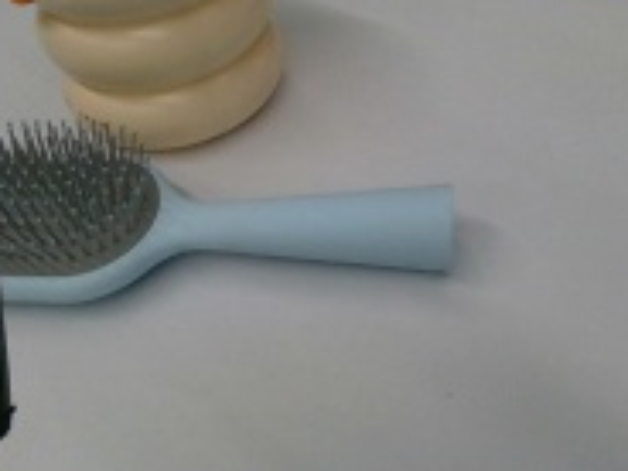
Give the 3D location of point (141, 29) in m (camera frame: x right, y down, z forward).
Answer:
(-0.067, -0.080, 0.282)

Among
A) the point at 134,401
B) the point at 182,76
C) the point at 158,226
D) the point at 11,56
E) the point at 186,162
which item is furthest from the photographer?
the point at 11,56

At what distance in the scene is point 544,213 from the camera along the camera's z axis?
0.934 ft

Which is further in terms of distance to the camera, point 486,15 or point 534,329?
point 486,15

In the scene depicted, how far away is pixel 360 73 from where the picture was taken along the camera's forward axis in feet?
1.167

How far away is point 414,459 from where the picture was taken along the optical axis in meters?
0.226

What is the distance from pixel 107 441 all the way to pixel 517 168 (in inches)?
7.34

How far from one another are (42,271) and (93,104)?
0.085 meters

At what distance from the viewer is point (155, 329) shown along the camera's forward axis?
0.879ft

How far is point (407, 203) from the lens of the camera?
0.843 feet

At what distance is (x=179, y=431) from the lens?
24.0cm

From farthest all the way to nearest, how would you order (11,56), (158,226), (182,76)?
1. (11,56)
2. (182,76)
3. (158,226)

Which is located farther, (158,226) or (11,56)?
(11,56)

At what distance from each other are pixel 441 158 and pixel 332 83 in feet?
0.240

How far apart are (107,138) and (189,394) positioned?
12.4cm

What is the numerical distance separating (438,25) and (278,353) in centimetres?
20.3

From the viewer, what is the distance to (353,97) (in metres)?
0.344

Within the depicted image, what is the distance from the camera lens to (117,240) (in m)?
0.268

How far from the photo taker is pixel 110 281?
26.5 cm

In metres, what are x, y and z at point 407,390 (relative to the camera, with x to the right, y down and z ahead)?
(0.030, 0.050, 0.241)

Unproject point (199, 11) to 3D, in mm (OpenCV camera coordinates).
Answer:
(-45, -87, 285)

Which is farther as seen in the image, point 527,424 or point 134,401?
point 134,401

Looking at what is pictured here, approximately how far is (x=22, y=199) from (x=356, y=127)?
14.4 cm
